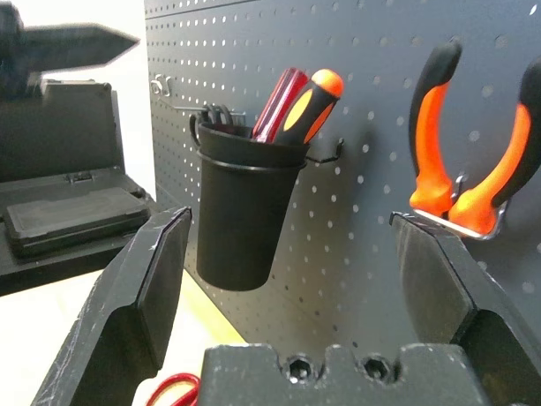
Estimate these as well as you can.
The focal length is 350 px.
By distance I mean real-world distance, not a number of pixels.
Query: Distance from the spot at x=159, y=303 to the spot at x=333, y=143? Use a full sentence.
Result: The distance from the spot at x=333, y=143 to the spot at x=159, y=303 is 22.3 centimetres.
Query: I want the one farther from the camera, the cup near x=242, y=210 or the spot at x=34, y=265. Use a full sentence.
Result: Comparing the cup near x=242, y=210 with the spot at x=34, y=265, the object at greater depth is the spot at x=34, y=265.
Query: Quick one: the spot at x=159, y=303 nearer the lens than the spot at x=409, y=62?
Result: Yes
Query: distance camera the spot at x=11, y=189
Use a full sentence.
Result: The range from the camera to the spot at x=11, y=189 is 119.9 centimetres.
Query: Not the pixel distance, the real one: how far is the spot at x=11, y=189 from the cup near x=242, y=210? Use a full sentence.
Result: The real-world distance between the spot at x=11, y=189 and the cup near x=242, y=210 is approximately 130.6 centimetres.
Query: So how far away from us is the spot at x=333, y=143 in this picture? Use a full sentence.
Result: The depth of the spot at x=333, y=143 is 28.6 centimetres.
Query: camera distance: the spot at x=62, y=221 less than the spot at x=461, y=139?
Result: No
